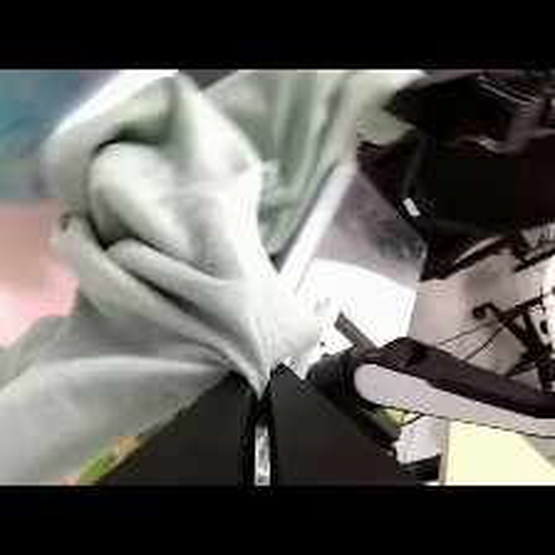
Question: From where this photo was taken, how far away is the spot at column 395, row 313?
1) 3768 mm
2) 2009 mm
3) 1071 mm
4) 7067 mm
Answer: 3

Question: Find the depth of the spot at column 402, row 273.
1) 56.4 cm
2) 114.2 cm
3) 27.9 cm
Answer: 2

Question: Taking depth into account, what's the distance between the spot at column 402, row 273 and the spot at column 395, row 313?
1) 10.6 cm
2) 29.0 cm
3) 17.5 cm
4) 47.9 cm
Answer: 1

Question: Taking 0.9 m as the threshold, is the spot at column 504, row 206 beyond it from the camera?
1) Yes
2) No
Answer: 1

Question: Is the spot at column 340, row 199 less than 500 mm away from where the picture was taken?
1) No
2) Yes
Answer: 1

